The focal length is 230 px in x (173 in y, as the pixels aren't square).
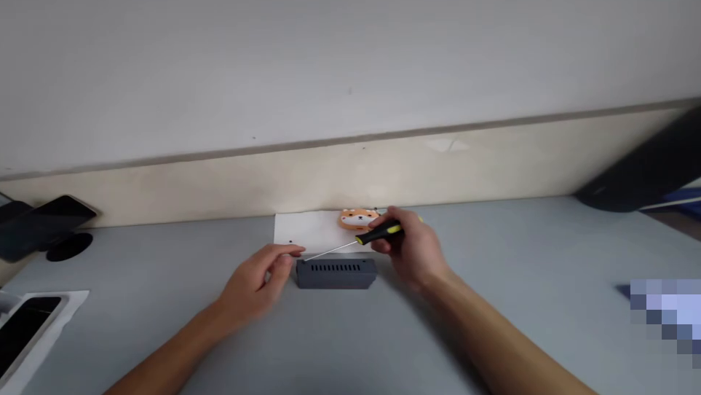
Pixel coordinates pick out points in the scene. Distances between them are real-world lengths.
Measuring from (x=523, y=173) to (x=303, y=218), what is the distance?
40.7 centimetres

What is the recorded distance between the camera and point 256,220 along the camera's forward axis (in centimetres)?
42.1

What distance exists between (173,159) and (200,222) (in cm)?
17.6

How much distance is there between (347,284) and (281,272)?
0.310 ft

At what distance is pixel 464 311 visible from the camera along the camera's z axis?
264 millimetres

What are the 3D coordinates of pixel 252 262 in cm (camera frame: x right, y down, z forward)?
(-11.6, 10.5, 25.3)

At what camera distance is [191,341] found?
7.57 inches

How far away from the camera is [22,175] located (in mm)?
226

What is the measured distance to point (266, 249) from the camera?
269 millimetres

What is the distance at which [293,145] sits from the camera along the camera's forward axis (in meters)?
0.349

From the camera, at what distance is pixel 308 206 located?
0.443 metres

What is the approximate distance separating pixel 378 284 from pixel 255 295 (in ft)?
0.578

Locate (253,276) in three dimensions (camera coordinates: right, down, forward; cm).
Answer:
(-10.9, 12.3, 24.0)

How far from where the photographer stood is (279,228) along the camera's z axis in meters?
0.403

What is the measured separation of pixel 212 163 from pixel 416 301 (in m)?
0.381

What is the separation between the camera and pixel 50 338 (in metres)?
0.180

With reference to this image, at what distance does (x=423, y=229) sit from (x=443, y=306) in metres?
0.109

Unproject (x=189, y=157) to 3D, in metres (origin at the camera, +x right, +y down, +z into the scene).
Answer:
(-0.254, -0.091, 0.317)
